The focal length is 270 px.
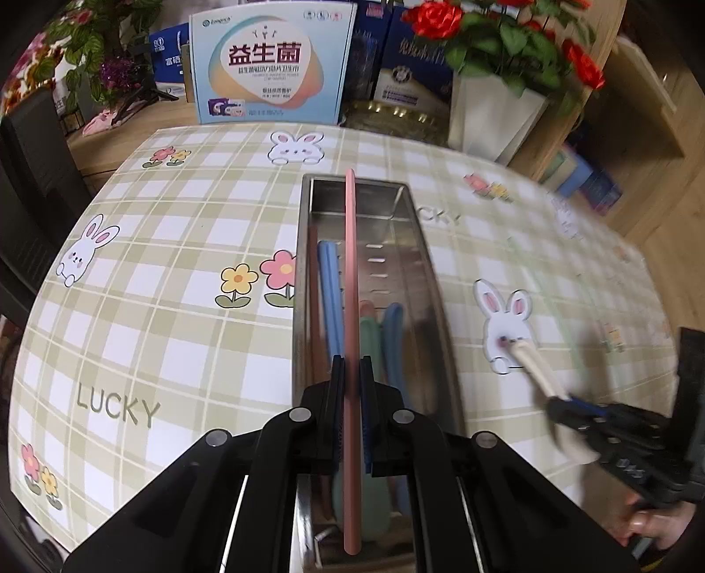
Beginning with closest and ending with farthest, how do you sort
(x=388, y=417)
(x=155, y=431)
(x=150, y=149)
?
1. (x=388, y=417)
2. (x=155, y=431)
3. (x=150, y=149)

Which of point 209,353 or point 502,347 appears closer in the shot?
point 209,353

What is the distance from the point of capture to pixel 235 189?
256 mm

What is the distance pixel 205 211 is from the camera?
0.770ft

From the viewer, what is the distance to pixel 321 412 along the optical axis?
80mm

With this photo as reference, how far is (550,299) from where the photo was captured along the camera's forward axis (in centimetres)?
25.1

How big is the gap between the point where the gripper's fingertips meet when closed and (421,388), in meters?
0.078

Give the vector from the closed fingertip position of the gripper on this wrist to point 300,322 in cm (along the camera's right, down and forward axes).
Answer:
(-2.8, -1.8, 1.9)

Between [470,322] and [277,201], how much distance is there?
0.707 feet

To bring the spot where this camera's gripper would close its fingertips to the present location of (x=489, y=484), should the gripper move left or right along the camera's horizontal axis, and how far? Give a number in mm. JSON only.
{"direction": "right", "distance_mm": 33}

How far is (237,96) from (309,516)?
549mm

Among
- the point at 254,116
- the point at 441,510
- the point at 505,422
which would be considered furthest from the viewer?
the point at 254,116

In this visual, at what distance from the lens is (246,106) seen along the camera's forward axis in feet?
1.221

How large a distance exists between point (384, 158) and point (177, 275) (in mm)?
284

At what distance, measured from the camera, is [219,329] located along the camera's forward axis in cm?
18.0

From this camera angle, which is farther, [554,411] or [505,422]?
[505,422]

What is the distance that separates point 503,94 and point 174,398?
1.658ft

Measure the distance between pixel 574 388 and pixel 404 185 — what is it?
0.272 meters

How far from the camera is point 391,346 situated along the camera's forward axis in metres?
0.181

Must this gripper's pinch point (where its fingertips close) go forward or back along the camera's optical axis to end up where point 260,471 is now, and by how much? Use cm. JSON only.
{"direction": "back", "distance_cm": 7.9}

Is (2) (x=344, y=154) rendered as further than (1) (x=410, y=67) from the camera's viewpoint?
No

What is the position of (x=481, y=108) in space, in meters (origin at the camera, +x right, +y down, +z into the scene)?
(0.201, -0.283, 0.308)

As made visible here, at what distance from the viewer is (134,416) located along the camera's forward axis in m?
0.132

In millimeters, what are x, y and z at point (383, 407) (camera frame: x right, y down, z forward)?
(11, 38, 84)

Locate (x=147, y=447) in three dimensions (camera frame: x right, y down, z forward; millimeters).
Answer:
(-140, 107, 124)

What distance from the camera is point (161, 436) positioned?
0.131m

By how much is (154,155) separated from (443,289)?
0.419 m
